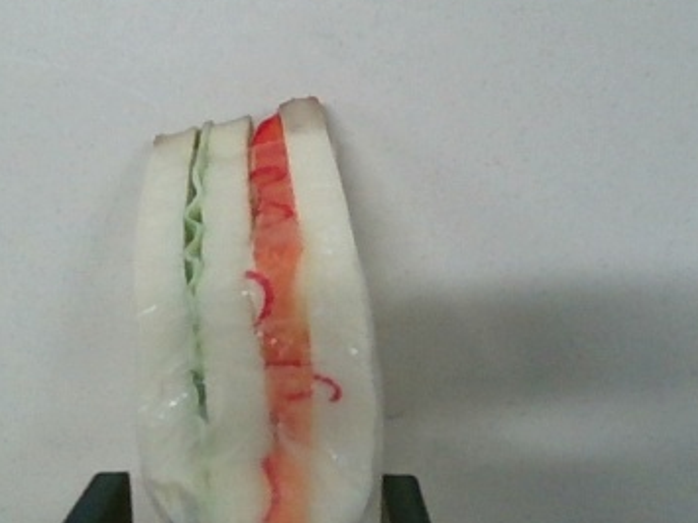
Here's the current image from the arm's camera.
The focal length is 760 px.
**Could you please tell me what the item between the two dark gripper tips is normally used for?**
Eating, as a snack or meal.

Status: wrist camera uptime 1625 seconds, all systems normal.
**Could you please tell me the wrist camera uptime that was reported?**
1625 seconds.

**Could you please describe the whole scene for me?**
A triangular-cut style sandwich with white bread, a frilly green layer and a red-orange filling sits on a plain, pale surface, and it appears to be wrapped in clear plastic. Two dark gripper fingers show at the bottom edge of the photo, and a soft shadow falls across the surface on the right.

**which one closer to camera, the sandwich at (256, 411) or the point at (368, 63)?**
The sandwich at (256, 411).

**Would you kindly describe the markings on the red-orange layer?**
Thin, curved red lines.

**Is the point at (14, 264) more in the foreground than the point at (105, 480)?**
No.

